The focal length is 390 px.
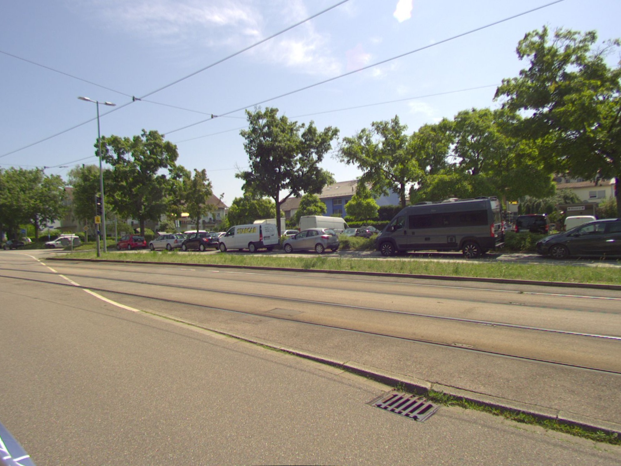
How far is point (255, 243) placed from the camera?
25.9 meters

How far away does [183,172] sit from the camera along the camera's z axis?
41.5 metres

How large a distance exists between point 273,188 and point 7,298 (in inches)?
773

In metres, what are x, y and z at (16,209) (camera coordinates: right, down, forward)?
(-43.34, -3.43, 55.59)

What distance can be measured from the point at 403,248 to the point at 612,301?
12.3 meters

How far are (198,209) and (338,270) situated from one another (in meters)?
25.2

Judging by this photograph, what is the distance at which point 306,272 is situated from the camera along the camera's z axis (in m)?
12.9

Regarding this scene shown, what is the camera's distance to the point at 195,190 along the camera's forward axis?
33.1 meters

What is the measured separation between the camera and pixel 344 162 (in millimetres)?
23536

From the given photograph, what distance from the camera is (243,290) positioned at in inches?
381

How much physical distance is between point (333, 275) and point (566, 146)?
12.4 metres

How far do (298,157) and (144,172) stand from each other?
2059 centimetres

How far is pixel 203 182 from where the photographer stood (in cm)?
3537

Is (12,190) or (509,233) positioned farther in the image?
(12,190)

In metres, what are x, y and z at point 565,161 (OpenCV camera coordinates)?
(13.37, -3.65, 20.80)

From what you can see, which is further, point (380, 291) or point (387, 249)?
point (387, 249)

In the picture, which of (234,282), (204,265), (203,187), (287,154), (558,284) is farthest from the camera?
(203,187)

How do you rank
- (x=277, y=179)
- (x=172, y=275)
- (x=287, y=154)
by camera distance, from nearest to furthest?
1. (x=172, y=275)
2. (x=277, y=179)
3. (x=287, y=154)

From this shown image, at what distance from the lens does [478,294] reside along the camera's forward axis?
27.3 ft

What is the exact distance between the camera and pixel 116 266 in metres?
19.1

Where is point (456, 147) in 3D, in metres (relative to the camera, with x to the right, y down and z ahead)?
(15.30, -8.73, 41.22)

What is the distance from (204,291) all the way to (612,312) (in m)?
8.31

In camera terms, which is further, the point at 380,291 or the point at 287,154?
the point at 287,154
